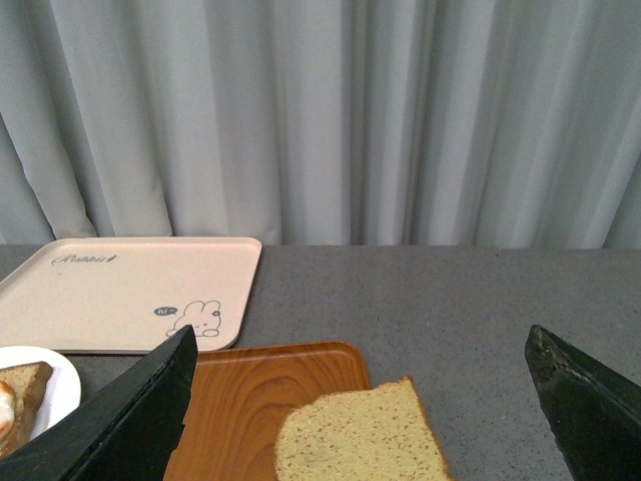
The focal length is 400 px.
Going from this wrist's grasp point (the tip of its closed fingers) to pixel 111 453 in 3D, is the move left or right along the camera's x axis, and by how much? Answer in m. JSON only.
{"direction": "left", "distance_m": 0.043}

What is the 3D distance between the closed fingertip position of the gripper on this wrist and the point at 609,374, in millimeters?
54

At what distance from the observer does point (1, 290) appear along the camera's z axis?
58.9 centimetres

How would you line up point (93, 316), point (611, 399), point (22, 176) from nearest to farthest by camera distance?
1. point (611, 399)
2. point (93, 316)
3. point (22, 176)

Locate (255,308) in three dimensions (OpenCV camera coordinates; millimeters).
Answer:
(-91, 88, 559)

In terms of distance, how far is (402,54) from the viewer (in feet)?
1.835

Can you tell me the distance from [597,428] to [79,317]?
60.9cm

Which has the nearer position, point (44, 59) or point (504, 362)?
point (504, 362)

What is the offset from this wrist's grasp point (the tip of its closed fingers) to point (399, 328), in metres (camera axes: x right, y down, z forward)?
(0.093, 0.086, 0.418)

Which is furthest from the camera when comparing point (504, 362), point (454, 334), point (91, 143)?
point (91, 143)

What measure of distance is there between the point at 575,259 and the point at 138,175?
28.61 inches

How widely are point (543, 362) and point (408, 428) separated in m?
0.297

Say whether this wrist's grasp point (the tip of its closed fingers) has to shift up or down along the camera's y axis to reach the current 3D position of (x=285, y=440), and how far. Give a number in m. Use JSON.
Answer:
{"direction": "down", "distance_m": 0.155}

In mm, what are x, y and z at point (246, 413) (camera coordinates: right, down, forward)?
(-76, 173, 409)

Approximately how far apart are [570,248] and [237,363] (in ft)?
2.025

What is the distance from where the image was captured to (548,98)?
0.583m

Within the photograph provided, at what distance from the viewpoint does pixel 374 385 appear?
17.31 inches

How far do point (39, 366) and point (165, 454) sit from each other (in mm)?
421

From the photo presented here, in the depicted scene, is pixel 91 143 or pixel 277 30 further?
pixel 91 143

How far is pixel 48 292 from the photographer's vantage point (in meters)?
0.592

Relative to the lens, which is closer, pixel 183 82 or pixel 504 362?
pixel 504 362

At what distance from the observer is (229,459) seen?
14.47 inches

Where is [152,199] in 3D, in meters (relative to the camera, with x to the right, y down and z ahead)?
(-0.281, -0.075, 0.663)

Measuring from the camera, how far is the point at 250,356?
0.472 metres

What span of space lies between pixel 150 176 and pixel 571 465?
668 millimetres

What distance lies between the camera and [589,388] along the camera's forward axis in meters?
0.078

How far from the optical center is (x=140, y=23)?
544 mm
